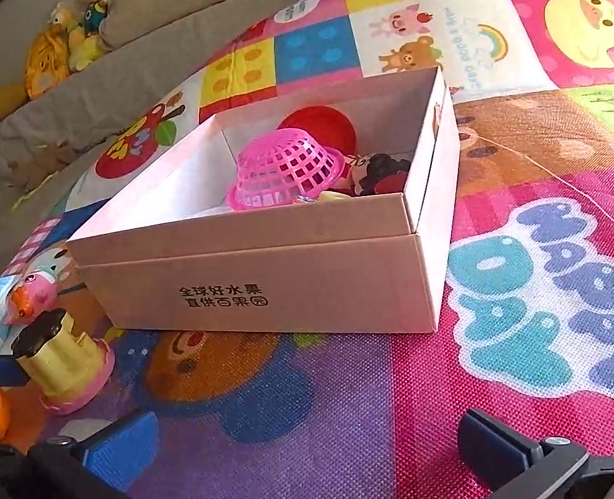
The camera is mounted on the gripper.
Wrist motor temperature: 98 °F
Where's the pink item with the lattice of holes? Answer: It's inside the open box, next to a red round object.
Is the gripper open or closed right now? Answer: The gripper is open, with its two fingers wide apart.
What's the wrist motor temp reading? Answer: 98 °F
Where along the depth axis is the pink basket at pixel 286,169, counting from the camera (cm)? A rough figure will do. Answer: 28 centimeters
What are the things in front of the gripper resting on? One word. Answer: Mat
